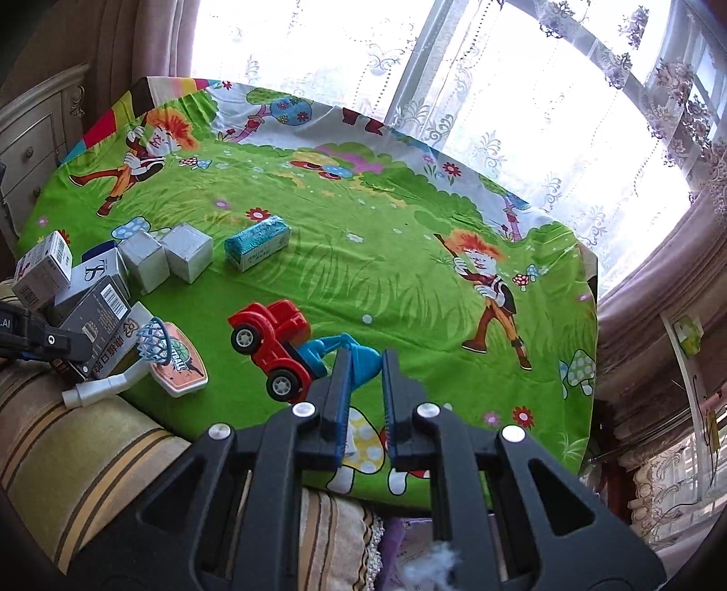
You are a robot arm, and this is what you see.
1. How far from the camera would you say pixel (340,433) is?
It's roughly 68 mm from the lens.
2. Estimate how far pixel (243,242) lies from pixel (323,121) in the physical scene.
That's roughly 411 mm.
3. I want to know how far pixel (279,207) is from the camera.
353 mm.
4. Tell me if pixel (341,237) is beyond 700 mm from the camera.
No
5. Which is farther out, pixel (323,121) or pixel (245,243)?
Pixel (323,121) is further.
